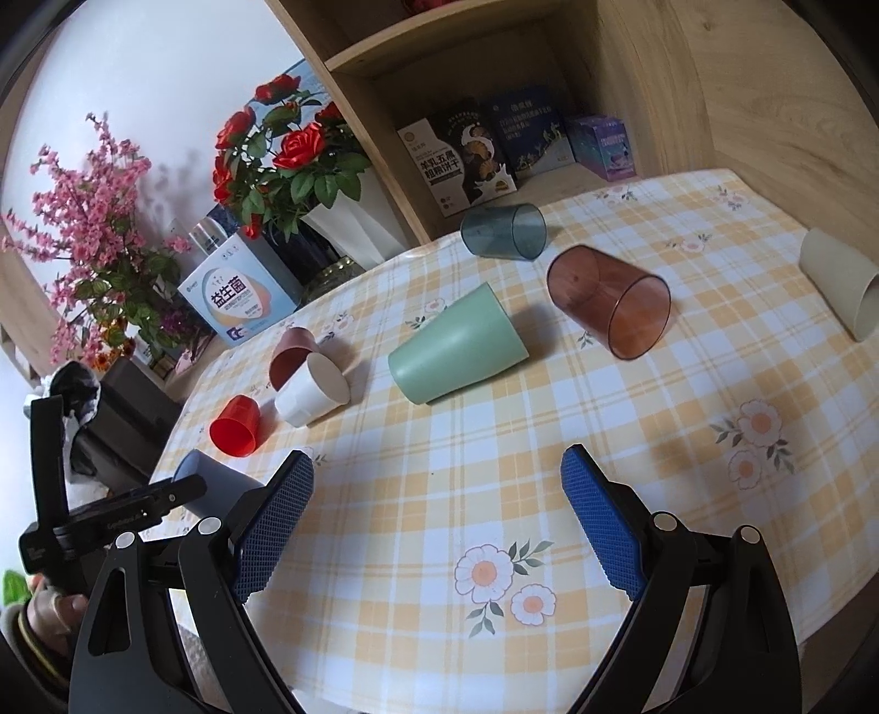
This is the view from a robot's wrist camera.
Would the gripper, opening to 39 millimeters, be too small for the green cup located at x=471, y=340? yes
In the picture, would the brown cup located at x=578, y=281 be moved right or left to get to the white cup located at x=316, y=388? left
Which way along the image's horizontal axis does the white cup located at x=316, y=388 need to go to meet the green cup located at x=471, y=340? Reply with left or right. right
